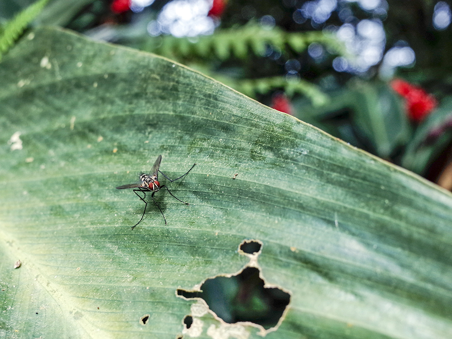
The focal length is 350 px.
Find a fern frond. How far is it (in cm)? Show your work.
Pixel: (244, 43)
Edge pixels: (148, 45), (337, 39)
Span in the image = sqrt((337 - 148)^2 + (45 - 39)^2) = 189 px
Real span ≈ 16.9 cm
Distance = focal length * real span / span in the image = 350 * 16.9 / 189 = 31.3 cm
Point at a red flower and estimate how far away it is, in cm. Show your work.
Pixel: (415, 99)
Edge pixels: (395, 79), (429, 114)
Span in the image = sqrt((429 - 395)^2 + (114 - 79)^2) = 49 px
Real span ≈ 4.7 cm
Distance = focal length * real span / span in the image = 350 * 4.7 / 49 = 33.6 cm
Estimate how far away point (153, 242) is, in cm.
14.2
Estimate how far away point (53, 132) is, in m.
0.173
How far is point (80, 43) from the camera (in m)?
0.184
